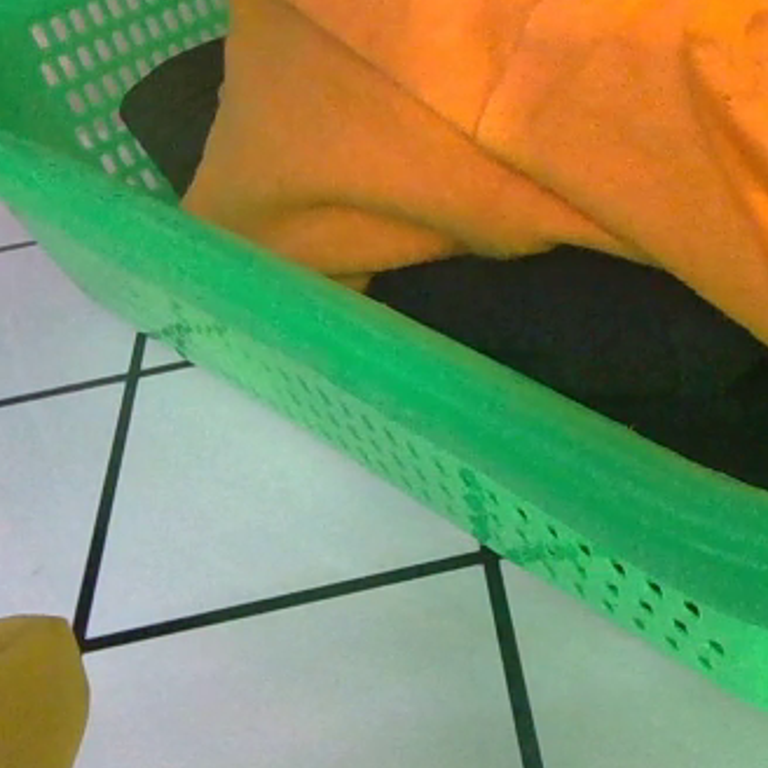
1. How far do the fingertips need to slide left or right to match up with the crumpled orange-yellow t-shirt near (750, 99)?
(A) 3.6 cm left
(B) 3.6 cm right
B
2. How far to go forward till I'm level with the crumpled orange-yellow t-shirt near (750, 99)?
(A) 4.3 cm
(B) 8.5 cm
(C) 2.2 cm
B
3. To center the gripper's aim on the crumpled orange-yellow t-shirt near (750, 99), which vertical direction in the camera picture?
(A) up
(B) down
A
